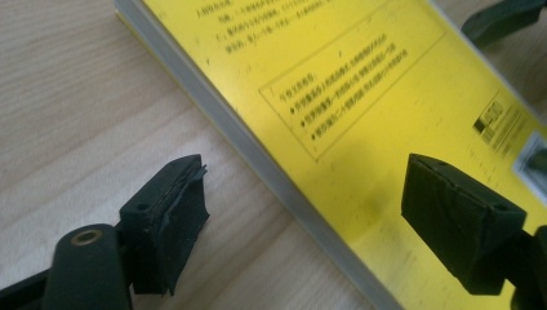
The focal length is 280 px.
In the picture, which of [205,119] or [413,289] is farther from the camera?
[205,119]

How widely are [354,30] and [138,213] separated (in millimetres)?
122

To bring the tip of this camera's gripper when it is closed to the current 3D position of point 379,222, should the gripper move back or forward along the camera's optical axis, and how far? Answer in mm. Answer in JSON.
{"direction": "back", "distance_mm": 21}

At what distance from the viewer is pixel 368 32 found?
0.445 feet

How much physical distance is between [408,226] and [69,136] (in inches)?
4.99

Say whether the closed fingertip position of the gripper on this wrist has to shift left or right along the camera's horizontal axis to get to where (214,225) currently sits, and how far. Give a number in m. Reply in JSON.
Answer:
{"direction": "left", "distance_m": 0.033}

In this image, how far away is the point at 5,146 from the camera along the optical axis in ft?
0.317

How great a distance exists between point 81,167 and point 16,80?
4.1 cm

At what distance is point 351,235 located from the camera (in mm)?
103

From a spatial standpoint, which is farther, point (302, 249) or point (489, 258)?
point (302, 249)

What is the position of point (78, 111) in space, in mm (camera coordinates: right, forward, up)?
(-75, 106, 17)

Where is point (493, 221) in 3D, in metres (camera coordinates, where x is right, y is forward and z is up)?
(0.049, 0.063, -0.015)

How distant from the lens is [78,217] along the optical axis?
97 mm

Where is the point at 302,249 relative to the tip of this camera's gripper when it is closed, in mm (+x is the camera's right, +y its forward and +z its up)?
(2, 4, -32)

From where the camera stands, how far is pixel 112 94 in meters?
0.112

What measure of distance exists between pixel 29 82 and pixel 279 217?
0.359ft

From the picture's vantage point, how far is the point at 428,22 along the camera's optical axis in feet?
0.502

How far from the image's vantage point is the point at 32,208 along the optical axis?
9.4cm

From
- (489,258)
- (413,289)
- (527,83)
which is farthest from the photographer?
(527,83)

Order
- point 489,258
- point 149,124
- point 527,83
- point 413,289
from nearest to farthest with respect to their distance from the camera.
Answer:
point 489,258 → point 413,289 → point 149,124 → point 527,83

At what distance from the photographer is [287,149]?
0.105 m

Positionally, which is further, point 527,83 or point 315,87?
point 527,83

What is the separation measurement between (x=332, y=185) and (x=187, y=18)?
0.083 metres

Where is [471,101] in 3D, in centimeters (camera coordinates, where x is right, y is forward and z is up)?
(10.3, 14.5, 2.8)

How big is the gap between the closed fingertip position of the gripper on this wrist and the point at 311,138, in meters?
0.015

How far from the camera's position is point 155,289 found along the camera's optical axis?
0.064 m

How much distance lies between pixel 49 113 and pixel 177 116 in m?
0.045
